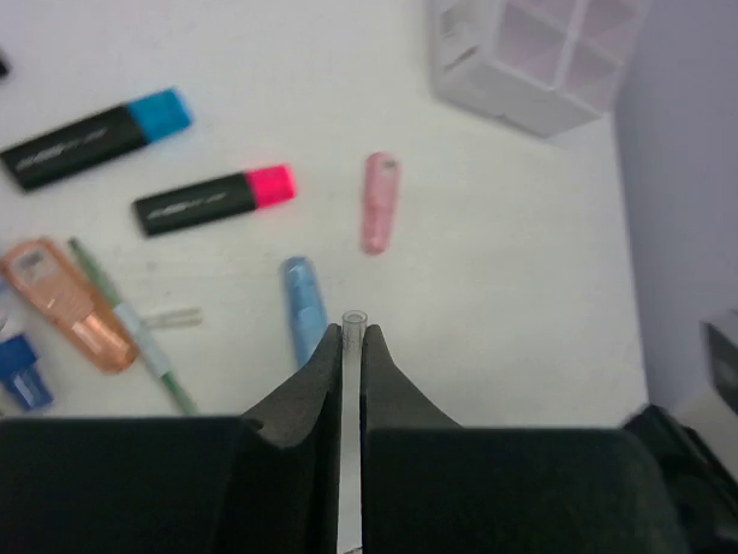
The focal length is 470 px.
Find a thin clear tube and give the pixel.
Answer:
[353, 319]

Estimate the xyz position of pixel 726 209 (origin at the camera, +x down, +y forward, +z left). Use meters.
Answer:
(-0.084, 0.574, -0.449)

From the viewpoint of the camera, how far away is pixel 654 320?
642 millimetres

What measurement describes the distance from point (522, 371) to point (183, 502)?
0.472 metres

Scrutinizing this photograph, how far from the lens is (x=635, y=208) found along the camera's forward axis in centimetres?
66.6

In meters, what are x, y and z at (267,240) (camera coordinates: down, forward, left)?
(-0.025, 0.335, 0.072)

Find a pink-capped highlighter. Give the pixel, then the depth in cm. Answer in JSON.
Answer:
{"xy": [214, 198], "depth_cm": 30.2}

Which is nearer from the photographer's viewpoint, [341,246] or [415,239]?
[341,246]

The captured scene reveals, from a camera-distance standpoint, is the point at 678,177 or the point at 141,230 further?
the point at 678,177

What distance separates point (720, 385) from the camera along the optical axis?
174 millimetres

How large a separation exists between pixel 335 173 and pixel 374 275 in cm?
8.7

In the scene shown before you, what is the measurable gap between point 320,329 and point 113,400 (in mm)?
134

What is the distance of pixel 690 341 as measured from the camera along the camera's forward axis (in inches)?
23.82

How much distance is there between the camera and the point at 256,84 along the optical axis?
0.347 metres

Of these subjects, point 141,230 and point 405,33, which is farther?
point 405,33

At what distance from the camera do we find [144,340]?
27.8 cm

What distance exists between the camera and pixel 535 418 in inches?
18.47

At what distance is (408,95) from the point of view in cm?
43.1

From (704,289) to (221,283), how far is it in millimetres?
603
